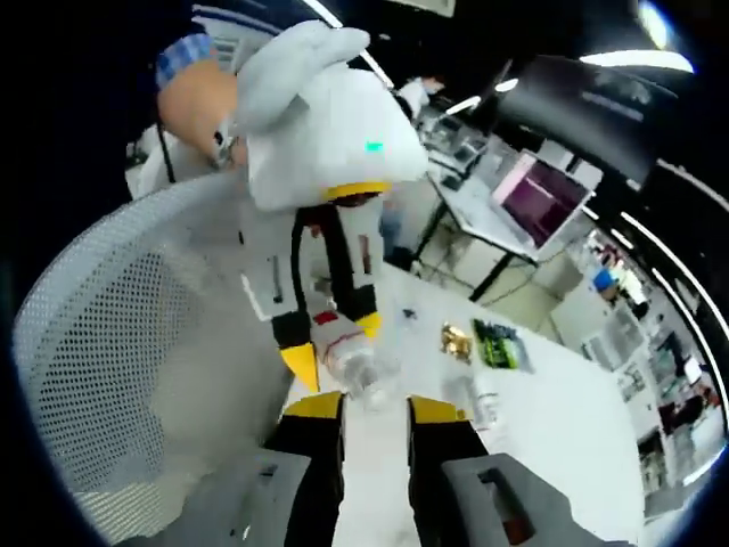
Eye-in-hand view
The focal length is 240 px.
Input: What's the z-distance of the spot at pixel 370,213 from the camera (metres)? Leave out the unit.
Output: 0.15
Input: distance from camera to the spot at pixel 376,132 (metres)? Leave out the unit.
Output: 0.07
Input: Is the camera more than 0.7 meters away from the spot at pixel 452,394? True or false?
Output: False
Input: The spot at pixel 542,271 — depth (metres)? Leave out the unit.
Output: 3.00
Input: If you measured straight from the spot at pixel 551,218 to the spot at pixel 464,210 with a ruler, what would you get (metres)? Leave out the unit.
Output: 0.24
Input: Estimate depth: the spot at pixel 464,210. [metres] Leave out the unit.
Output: 0.55
